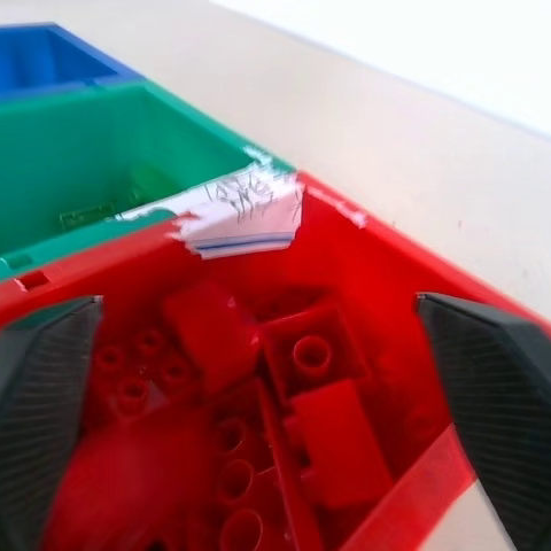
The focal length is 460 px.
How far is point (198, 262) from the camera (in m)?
0.173
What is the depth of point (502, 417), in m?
0.070
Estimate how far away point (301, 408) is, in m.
0.151
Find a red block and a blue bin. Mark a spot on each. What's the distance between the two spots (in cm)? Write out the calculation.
Red block: pixel (346, 456), depth ≈ 14.1 cm
Blue bin: pixel (20, 69), depth ≈ 32.7 cm
Difference across the image ≈ 28.2 cm
Depth difference = 32.7 - 14.1 = 18.6 cm
Distance = √(difference across the image² + depth difference²) = √(28.2² + 18.6²) = 33.8 cm
